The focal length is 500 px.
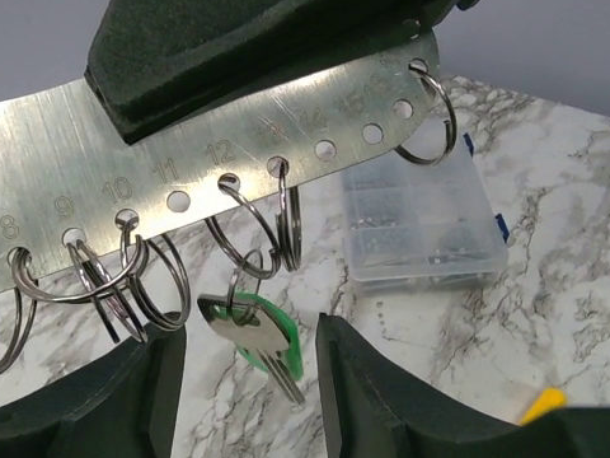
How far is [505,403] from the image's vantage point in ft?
1.27

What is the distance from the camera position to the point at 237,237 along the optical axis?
0.52 m

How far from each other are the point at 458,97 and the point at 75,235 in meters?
0.64

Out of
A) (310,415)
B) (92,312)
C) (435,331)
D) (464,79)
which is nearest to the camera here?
(310,415)

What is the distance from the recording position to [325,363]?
132mm

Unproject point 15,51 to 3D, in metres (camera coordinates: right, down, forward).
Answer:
(-0.316, -0.194, 0.535)

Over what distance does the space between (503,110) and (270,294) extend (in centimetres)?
38.1

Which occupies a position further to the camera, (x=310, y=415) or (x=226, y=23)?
(x=310, y=415)

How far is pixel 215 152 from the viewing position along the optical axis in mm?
98

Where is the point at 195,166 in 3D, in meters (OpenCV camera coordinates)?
(-0.022, -0.012, 0.097)

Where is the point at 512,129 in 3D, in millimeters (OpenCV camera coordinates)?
(243, -116, 608)

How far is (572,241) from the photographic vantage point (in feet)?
1.61

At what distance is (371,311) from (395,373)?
0.36 m

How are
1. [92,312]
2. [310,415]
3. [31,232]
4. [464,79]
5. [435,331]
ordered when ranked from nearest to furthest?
[31,232] < [310,415] < [435,331] < [92,312] < [464,79]

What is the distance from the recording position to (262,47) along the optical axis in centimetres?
9.2

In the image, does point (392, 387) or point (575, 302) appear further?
point (575, 302)

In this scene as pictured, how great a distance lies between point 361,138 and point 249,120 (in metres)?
0.02

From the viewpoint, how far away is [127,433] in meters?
0.09

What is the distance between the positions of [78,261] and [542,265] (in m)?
0.47

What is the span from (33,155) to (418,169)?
48.4 cm

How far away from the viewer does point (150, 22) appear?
89 millimetres

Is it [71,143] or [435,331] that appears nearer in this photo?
[71,143]

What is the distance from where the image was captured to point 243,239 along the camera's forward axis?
0.52 meters
